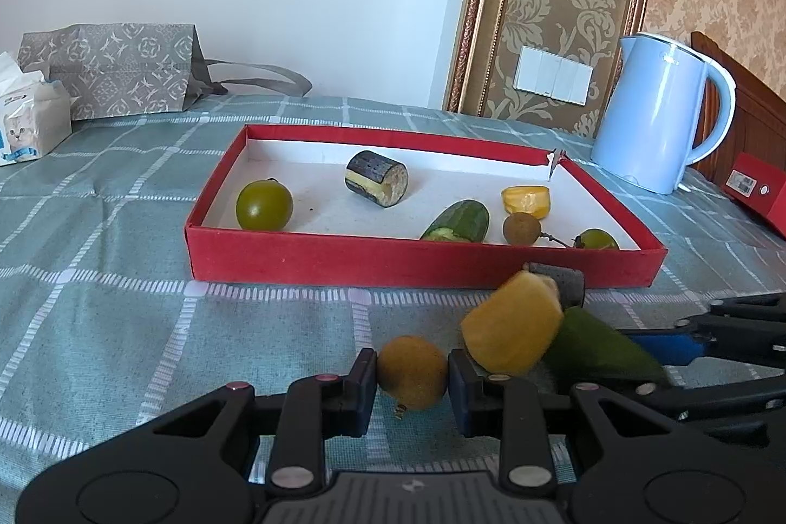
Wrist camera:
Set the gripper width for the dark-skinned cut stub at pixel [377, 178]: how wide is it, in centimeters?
3 centimeters
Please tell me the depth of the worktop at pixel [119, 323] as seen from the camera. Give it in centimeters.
16 centimeters
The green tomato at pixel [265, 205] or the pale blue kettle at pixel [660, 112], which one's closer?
The green tomato
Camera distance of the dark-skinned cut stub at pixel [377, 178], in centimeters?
28 centimeters
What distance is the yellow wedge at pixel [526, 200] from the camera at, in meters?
0.31 meters
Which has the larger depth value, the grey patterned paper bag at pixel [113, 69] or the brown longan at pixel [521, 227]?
The grey patterned paper bag
